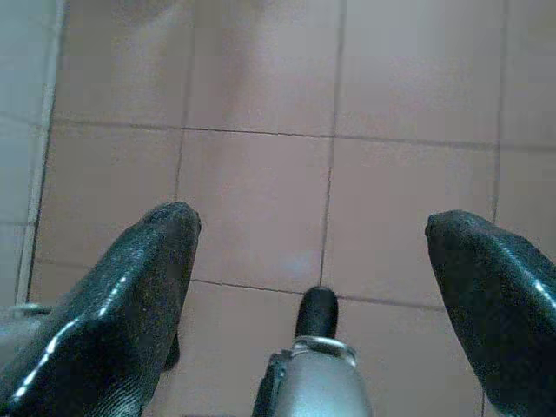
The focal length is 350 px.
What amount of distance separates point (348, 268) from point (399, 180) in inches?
7.37

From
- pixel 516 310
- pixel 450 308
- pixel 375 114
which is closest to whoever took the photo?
pixel 516 310

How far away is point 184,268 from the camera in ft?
0.290

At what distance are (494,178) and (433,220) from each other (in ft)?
2.082

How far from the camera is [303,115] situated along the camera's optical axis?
2.203 feet

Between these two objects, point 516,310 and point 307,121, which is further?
point 307,121

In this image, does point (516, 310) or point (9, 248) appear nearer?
point (516, 310)

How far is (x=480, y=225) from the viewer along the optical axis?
0.080 m

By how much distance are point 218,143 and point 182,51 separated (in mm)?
202

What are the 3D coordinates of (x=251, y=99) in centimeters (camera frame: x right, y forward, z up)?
(-5.4, 68.1, 20.3)

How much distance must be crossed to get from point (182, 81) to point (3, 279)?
1.754ft

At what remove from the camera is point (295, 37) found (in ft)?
2.231

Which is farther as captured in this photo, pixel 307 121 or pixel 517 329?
pixel 307 121

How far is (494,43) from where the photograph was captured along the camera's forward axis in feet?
2.140

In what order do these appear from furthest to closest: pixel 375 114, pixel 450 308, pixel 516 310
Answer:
1. pixel 375 114
2. pixel 450 308
3. pixel 516 310

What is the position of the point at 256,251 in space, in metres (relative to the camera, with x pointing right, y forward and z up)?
(-0.043, 0.660, -0.088)

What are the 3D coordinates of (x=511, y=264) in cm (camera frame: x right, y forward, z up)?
(4.3, 6.5, -1.1)

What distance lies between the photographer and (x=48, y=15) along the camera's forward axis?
2.375 feet

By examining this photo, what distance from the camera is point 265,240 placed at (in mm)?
660

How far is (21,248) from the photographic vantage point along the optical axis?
714mm

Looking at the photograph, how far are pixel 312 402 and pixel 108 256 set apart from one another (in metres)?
0.167

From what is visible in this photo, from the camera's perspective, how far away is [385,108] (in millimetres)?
660

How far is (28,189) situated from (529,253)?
86.0cm
